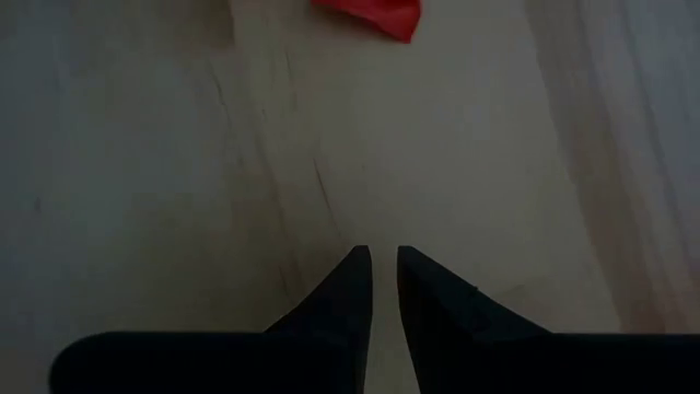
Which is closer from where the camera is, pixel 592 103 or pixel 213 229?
pixel 213 229

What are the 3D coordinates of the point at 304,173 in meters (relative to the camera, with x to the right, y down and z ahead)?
(-0.016, -0.008, 0.114)

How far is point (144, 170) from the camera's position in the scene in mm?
103

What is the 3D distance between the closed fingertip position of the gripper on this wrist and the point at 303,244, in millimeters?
27

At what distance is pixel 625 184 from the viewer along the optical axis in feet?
0.482

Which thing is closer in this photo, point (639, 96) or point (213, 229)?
point (213, 229)

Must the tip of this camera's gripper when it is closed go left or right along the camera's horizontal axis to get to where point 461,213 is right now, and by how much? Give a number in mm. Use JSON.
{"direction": "right", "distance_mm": 28}

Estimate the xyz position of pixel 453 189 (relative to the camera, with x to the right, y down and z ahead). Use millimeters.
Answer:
(36, -3, 127)

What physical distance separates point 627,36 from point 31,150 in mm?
220

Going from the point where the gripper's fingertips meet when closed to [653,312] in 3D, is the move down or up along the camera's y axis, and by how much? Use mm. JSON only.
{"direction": "down", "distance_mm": 29}

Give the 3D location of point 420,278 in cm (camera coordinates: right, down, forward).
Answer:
(1.5, 1.8, 8.2)

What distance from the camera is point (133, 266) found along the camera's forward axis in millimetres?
101

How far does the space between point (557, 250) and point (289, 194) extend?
10.4 centimetres

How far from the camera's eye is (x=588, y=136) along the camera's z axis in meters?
0.143

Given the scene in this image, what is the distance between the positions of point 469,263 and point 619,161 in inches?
3.22

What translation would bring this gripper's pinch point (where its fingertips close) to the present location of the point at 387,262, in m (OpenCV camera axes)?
(0.001, 0.002, 0.010)

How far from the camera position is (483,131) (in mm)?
131

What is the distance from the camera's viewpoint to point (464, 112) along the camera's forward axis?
0.130m

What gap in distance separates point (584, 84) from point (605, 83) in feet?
0.036

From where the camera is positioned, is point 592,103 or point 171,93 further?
point 592,103

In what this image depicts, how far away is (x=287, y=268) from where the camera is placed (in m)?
0.111

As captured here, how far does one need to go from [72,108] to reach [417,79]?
0.106 meters

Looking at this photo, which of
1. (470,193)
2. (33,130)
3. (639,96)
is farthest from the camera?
(639,96)

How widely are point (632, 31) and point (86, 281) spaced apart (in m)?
0.223

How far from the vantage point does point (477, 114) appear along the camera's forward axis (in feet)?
0.429

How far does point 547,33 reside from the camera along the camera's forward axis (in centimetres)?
14.1

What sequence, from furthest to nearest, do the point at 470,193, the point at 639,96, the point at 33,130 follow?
1. the point at 639,96
2. the point at 470,193
3. the point at 33,130
